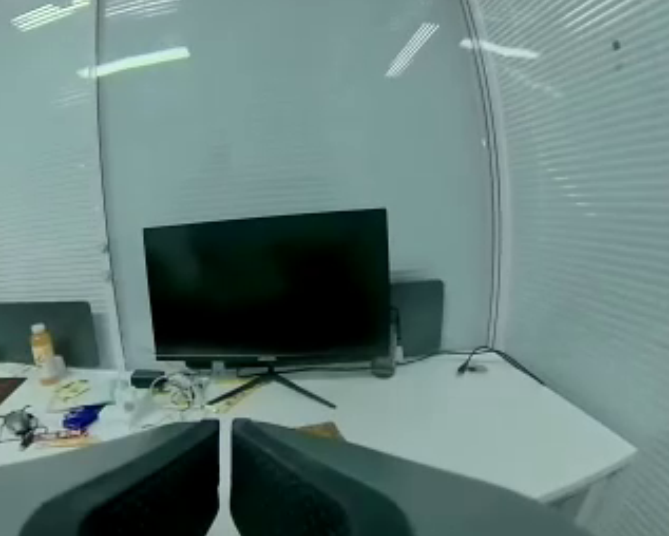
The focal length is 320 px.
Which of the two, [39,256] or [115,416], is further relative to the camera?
[39,256]

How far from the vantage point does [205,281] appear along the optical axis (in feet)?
2.426

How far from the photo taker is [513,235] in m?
1.026

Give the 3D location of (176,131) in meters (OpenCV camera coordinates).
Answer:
(-0.447, -0.415, 0.822)

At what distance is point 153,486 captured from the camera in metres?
0.061

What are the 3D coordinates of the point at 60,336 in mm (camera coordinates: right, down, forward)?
(-876, 233, 773)

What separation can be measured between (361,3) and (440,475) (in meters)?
1.223

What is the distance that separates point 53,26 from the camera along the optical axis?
667 millimetres

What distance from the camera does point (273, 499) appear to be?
3.26 inches

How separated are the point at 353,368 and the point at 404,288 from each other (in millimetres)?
283

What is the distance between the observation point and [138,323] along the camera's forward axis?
86.3cm

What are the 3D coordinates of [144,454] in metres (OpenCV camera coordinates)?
(-0.048, 0.052, 0.068)

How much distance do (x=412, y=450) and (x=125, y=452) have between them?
0.667 m

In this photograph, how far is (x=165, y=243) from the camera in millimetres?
715

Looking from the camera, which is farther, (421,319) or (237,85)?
(421,319)

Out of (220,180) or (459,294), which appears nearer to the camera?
(220,180)

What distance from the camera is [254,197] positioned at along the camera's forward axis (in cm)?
89.8

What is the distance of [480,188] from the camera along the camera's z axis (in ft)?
3.443

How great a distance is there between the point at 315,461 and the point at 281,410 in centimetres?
72.5

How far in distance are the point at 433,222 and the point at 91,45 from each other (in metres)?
1.251

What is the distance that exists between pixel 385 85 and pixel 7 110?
1294 millimetres
